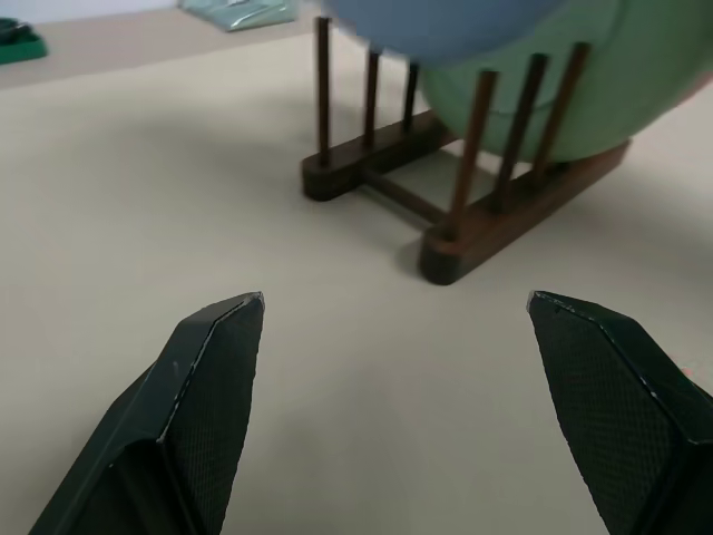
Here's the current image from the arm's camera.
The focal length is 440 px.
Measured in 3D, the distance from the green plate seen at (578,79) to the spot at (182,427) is 0.234 meters.
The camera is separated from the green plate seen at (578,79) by 0.214 meters.
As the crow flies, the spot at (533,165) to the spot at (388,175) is 0.090 meters.
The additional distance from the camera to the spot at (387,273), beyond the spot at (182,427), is 0.164 meters.
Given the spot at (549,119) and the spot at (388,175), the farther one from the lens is the spot at (388,175).
